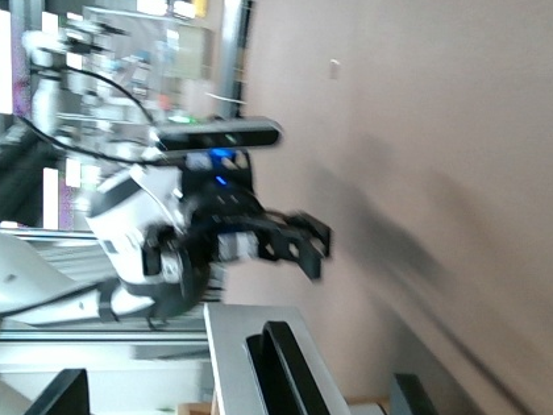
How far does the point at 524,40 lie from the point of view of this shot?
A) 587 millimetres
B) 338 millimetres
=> B)
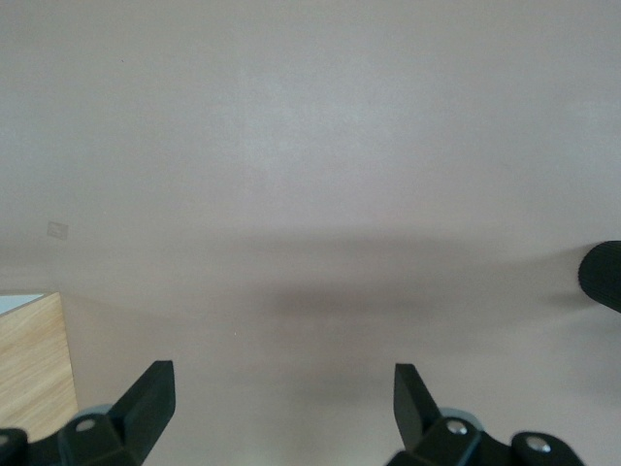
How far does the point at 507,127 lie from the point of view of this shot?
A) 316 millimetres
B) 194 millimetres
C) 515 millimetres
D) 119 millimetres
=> C)
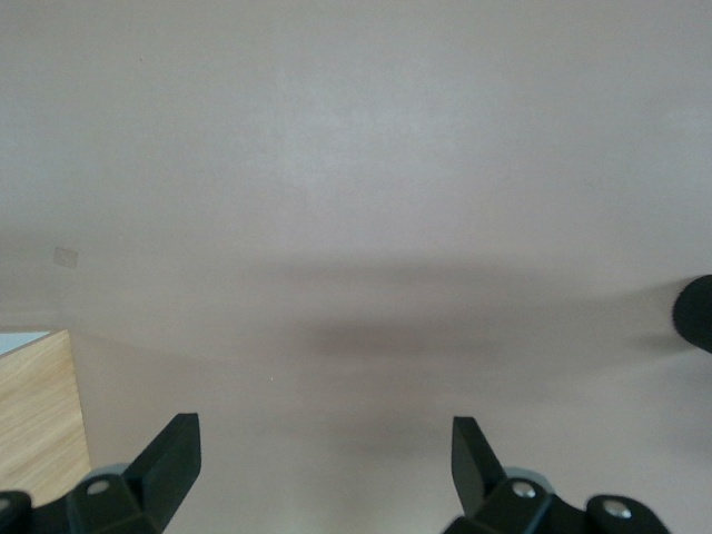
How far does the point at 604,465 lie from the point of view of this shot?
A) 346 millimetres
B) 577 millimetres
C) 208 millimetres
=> B)
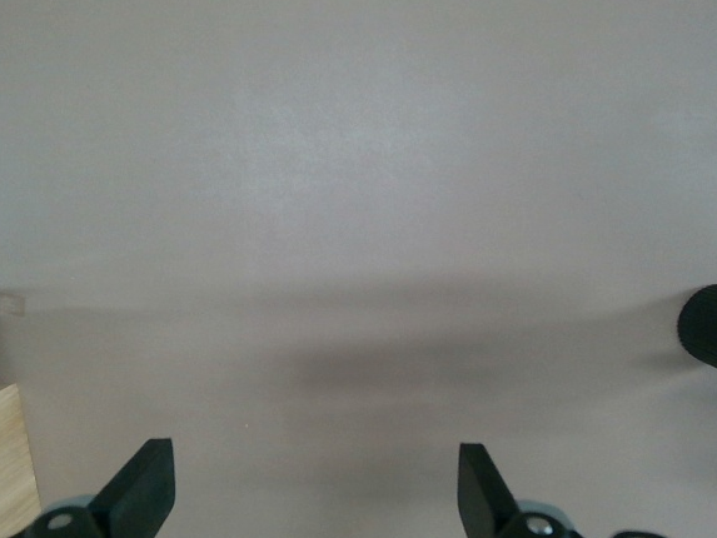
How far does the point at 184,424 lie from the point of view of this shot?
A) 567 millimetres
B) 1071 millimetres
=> A)
